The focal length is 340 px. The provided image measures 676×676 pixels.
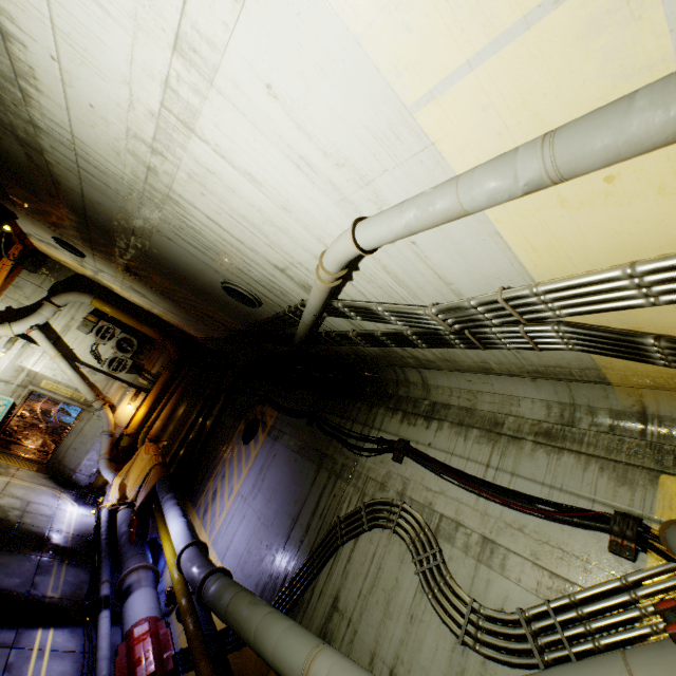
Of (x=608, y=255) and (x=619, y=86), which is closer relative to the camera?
(x=619, y=86)

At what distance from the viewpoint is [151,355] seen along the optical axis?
15031 millimetres

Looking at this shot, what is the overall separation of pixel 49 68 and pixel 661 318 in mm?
5432

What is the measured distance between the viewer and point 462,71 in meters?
1.64

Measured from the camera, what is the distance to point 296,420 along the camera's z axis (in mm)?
8719

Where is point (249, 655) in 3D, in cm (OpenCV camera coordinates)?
(-152, 548, 583)

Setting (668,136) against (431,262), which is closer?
(668,136)

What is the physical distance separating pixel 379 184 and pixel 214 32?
52.8 inches

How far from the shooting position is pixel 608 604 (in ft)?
9.95

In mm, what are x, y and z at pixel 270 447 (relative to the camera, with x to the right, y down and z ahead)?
(-1778, 2898, 8961)

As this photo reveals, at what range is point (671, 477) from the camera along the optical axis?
3.22 m

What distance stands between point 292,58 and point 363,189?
3.10ft

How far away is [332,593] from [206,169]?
609cm

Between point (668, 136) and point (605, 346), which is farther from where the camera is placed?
point (605, 346)

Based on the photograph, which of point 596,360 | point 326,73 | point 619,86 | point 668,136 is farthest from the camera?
point 596,360

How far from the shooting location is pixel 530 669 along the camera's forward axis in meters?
3.20

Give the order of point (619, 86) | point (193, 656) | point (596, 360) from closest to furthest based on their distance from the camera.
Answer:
point (619, 86)
point (596, 360)
point (193, 656)

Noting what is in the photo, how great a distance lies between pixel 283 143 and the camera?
101 inches

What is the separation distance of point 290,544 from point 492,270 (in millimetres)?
6243

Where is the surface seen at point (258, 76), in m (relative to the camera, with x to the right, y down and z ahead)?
(-0.51, -1.66, 2.15)

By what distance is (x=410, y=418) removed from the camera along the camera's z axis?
5.96 m

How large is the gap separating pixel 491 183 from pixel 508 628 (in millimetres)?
4242

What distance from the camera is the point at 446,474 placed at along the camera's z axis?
15.9ft
